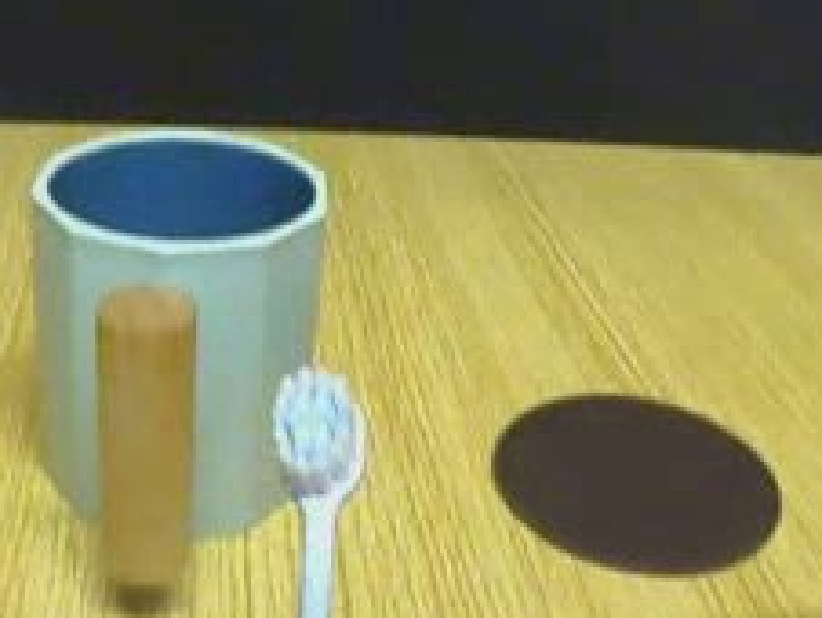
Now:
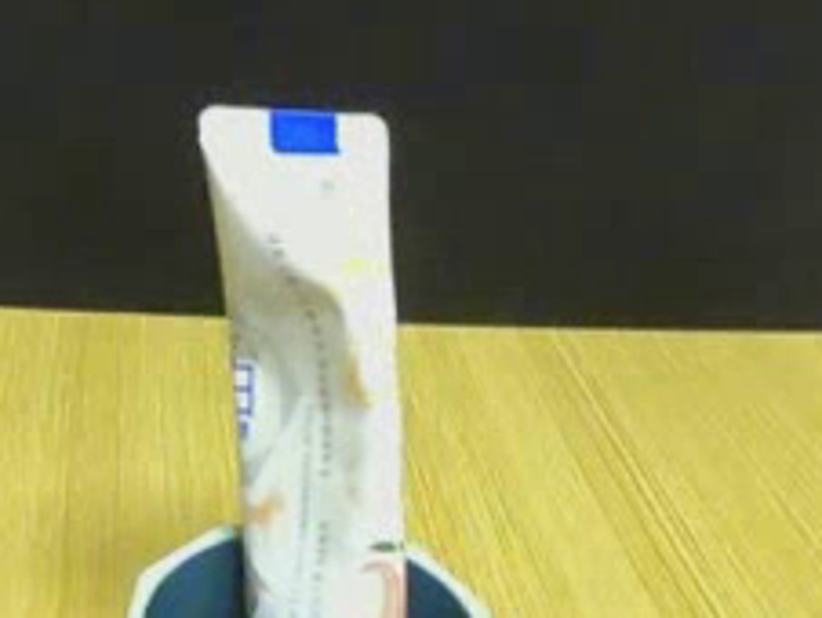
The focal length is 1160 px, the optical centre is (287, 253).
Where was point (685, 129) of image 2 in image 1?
out of view
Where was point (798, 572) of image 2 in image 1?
[693, 317]
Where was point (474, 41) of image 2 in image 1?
out of view
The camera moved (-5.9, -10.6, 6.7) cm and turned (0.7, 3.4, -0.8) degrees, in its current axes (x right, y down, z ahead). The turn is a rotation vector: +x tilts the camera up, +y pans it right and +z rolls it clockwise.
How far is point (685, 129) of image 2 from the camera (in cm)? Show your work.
In image 1: out of view, so can't triangulate
Estimated depth ≈ 50.2 cm
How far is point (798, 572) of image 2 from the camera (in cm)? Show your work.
In image 1: (693, 317)
Lens distortion: too large to triangulate
Estimated depth ≈ 41.6 cm
